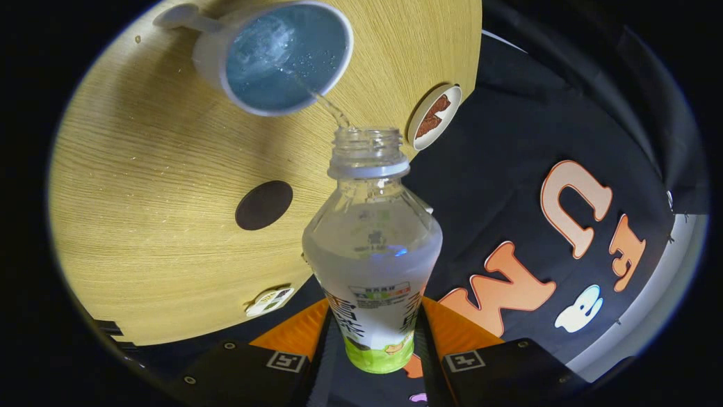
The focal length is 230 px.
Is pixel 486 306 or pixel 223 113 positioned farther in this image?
pixel 486 306

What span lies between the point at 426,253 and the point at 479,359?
0.058 m

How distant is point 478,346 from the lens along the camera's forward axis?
2.92 inches

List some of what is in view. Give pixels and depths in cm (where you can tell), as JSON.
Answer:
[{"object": "white cup", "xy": [275, 56]}, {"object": "light wooden table", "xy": [150, 174]}, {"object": "black booth wall", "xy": [553, 153], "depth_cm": 53.3}, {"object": "small white sticker", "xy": [268, 300]}, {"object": "clear plastic bottle", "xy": [372, 257]}]

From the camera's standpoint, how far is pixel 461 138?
0.652 m

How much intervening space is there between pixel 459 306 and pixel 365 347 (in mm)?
581

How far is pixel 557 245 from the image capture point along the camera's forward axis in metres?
0.490

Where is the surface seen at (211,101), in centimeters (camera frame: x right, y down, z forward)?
(-14.0, -10.6, 15.5)

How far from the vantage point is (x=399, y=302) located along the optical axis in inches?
3.60

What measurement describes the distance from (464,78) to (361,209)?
2.195 ft

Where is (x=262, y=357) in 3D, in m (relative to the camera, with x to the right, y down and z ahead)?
(-0.043, 0.073, 0.067)

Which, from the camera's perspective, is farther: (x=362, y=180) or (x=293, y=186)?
(x=293, y=186)

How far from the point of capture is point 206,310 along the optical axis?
42.3cm

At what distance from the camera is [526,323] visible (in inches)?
18.91

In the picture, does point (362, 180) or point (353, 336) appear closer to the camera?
point (362, 180)

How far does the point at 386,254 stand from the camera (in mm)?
79

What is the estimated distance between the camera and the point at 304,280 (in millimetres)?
785

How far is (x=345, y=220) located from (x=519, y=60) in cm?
105.9
